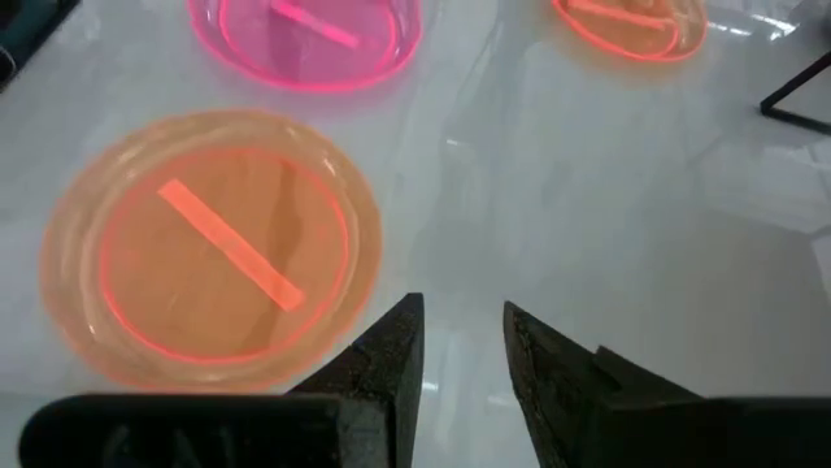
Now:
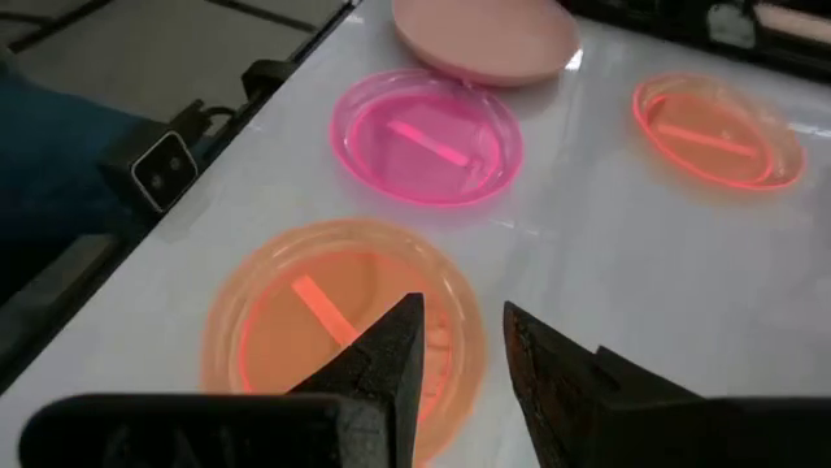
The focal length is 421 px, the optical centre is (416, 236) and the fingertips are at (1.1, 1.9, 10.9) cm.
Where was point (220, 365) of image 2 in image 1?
[72, 285]
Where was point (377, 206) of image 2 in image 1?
[253, 92]
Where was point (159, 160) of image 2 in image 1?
out of view
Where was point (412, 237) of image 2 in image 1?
[296, 126]
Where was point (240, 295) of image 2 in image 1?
[88, 204]
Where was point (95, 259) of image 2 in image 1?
out of view
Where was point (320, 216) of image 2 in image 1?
[180, 107]
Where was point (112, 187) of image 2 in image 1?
out of view
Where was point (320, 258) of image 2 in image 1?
[188, 156]
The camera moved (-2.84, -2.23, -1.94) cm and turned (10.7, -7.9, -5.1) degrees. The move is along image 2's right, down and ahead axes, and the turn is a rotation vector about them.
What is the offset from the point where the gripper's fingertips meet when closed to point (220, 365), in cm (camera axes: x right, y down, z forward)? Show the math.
Match in image 1: (72, 285)
Lens distortion: small
With the camera's turn undone = (72, 285) rotated by (-10.7, 7.9, 5.1) degrees = (145, 332)
Parallax in x = 145 - 220 = -75 px
Pixels from centre = 145 - 416 = -271 px
Depth = (focal length × move right - pixels from centre × move ahead) / parallax = (421 × (-2.84) - (-271) × (-1.94)) / (-75) = (-1195.64 - 525.74) / (-75) = -1721.38 / (-75) = 23.0 cm
Right of the camera ≈ -10.9 cm
Down from the camera ≈ 7.2 cm
Offset = (right, down, depth) - fingertips = (-10.9, 7.2, 23.0) - (1.1, 1.9, 10.9) = (-12.0, 5.3, 12.1) cm
Between the fingers? no
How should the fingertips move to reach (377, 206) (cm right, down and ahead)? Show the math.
Match in image 1: (253, 92)
Lens distortion: small
With the camera's turn undone = (253, 92) rotated by (-10.7, 7.9, 5.1) degrees = (331, 169)
Parallax in x = 331 - 377 = -46 px
Pixels from centre = 331 - 416 = -85 px
Depth = (focal length × move right - pixels from centre × move ahead) / parallax = (421 × (-2.84) - (-85) × (-1.94)) / (-46) = (-1195.64 - 164.9) / (-46) = -1360.54 / (-46) = 29.6 cm
Right of the camera = (x - centre x) × depth / focal length = (377 - 416) × 29.6 / 421 = -2.7 cm
Down from the camera = (y - centre y) × depth / focal length = (206 - 236) × 29.6 / 421 = -2.1 cm
Offset = (right, down, depth) - fingertips = (-2.7, -2.1, 29.6) - (1.1, 1.9, 10.9) = (-3.8, -4.0, 18.7) cm
Between the fingers? no
